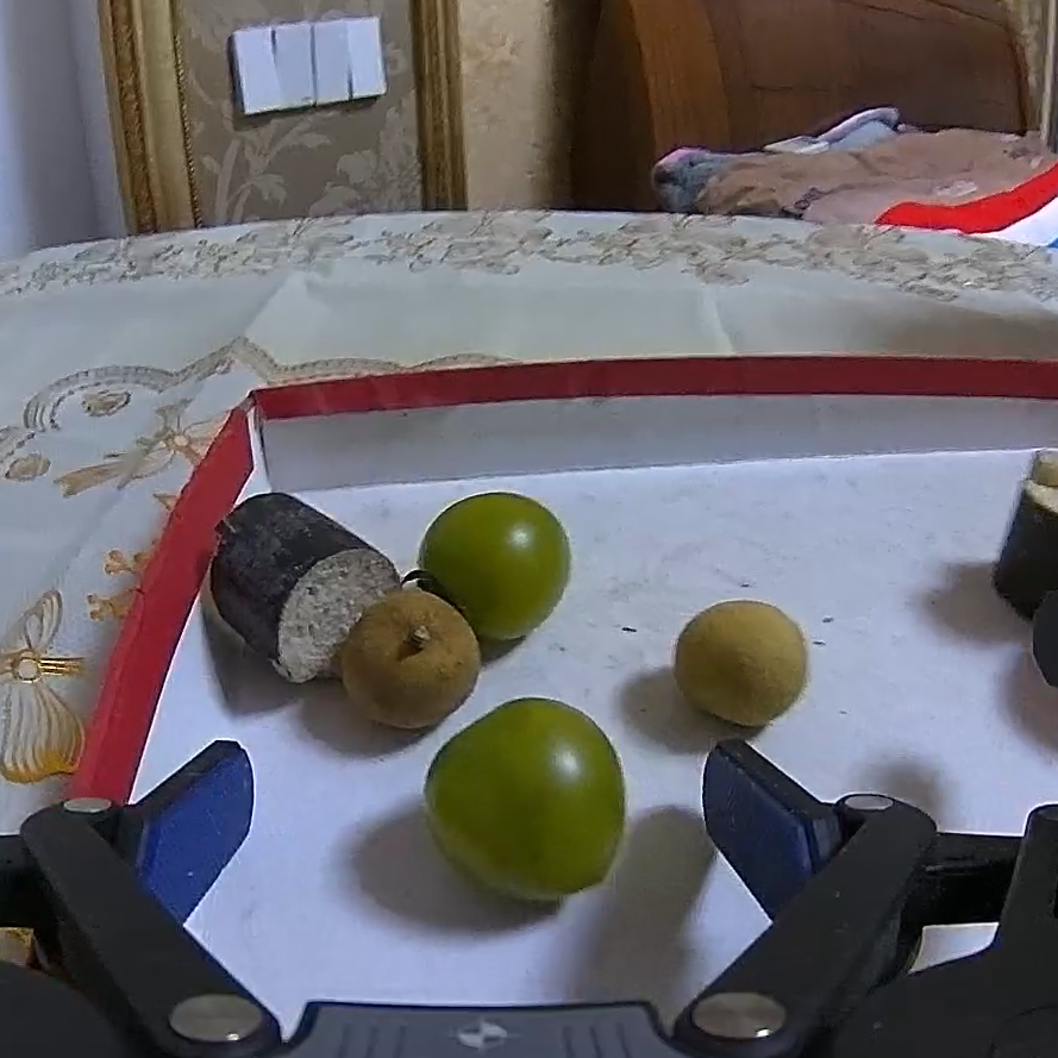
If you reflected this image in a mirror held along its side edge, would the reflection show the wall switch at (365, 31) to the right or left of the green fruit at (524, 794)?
Right.
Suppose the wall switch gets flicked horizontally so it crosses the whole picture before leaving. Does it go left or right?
Right.
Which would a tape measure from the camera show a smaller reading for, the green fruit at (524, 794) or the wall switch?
The green fruit.
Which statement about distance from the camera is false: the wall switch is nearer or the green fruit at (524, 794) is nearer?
The wall switch is nearer.
